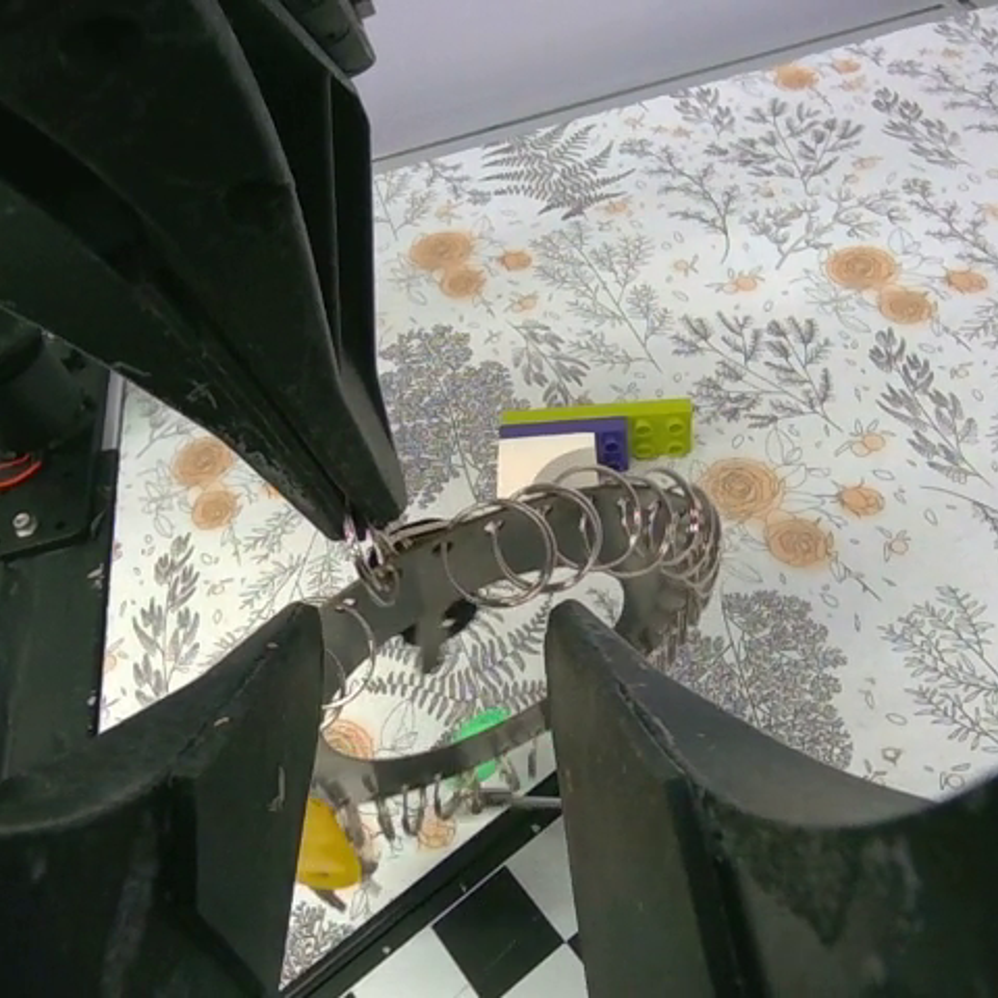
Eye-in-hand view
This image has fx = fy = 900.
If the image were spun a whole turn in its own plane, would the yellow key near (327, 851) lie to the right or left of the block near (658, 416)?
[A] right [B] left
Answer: [B]
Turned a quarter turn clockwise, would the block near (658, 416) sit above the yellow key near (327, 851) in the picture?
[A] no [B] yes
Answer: [A]
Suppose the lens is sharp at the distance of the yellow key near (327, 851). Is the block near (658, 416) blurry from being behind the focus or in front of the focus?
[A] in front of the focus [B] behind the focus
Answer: [B]
